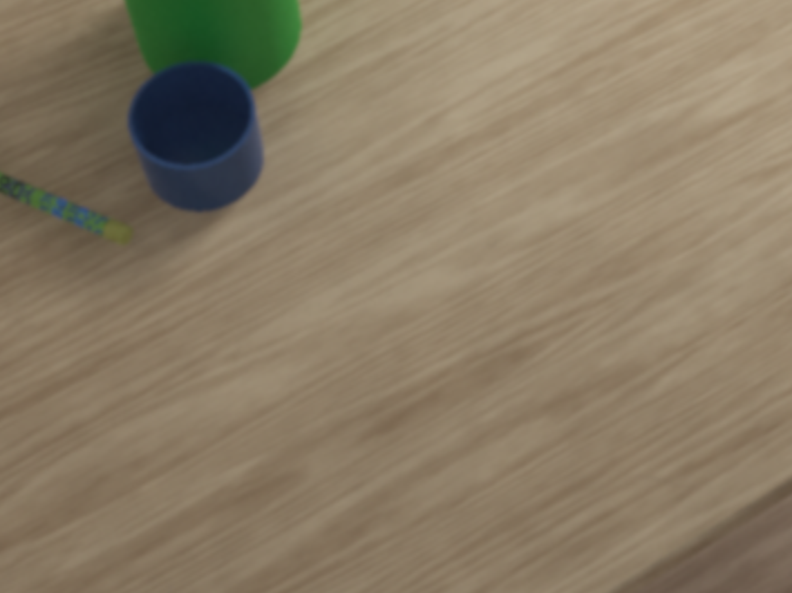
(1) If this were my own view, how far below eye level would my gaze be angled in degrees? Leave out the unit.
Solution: 64
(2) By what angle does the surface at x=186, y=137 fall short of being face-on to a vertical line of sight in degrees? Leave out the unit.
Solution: 0
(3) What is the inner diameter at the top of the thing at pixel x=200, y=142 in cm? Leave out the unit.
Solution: 6.0
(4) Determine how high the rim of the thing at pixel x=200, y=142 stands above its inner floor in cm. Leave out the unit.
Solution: 3.8
